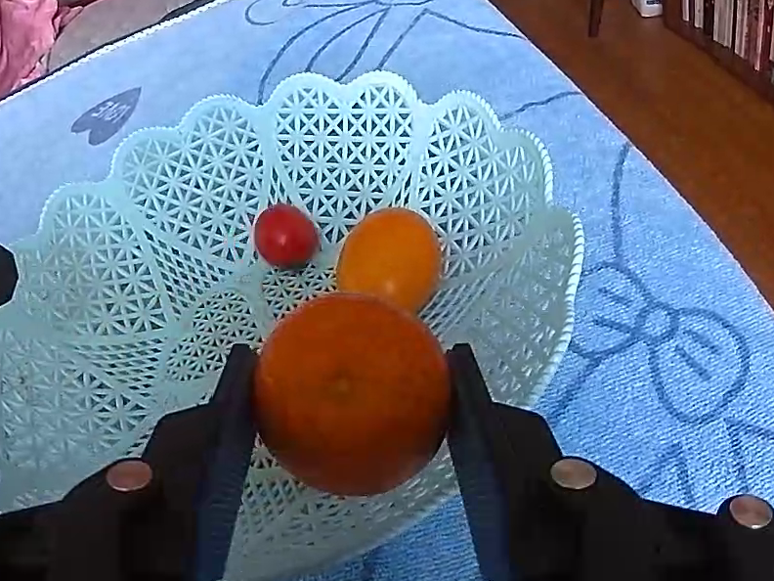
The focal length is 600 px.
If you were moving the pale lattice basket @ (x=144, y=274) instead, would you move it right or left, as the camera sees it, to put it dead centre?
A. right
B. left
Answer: A
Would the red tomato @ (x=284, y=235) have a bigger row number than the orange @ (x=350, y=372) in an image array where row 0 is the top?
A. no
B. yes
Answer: A
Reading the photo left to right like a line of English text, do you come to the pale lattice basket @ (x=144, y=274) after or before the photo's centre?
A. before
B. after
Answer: A
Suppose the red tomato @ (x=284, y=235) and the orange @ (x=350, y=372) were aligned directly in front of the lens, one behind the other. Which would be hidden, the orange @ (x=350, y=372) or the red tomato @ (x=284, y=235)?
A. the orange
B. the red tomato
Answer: B
